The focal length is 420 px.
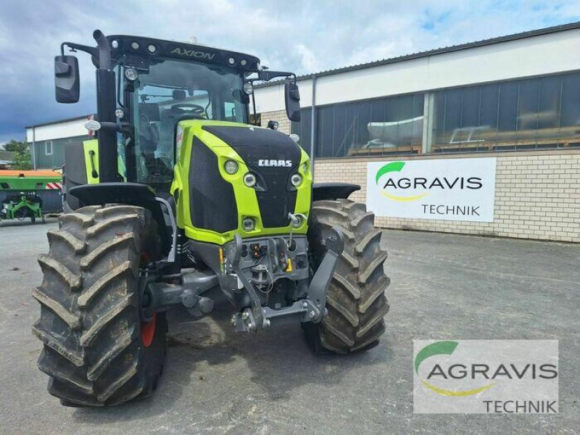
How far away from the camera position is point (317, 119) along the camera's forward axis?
47.4ft

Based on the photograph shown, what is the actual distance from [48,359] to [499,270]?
6.84m

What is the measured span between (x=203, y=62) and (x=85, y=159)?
2.06 m

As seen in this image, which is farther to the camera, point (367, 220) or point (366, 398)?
point (367, 220)

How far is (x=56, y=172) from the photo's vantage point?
1772 cm

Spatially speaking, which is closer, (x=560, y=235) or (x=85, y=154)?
(x=85, y=154)

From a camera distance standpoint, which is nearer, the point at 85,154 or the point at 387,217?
the point at 85,154

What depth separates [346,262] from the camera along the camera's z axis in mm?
3330

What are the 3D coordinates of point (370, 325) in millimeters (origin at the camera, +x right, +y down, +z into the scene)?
(644, 872, 3355)

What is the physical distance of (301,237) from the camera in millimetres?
3172

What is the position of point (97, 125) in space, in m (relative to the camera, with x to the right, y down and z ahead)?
(-1.61, -0.77, 3.48)

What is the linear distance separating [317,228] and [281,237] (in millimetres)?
577

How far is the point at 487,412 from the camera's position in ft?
9.12

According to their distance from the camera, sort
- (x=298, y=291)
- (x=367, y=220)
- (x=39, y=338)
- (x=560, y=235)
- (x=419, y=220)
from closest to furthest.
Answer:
(x=39, y=338), (x=298, y=291), (x=367, y=220), (x=560, y=235), (x=419, y=220)

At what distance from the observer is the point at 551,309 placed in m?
4.97

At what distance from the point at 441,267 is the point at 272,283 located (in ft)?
17.4

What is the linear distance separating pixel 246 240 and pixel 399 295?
3.37 m

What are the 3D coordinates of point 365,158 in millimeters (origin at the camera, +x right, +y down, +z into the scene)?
(2386, -1879, 13266)

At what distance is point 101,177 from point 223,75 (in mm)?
1639

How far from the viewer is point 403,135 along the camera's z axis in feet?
41.1

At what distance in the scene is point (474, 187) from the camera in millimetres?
11102

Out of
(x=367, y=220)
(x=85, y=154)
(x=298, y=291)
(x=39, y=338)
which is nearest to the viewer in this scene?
(x=39, y=338)

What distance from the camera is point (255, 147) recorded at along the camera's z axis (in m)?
3.02
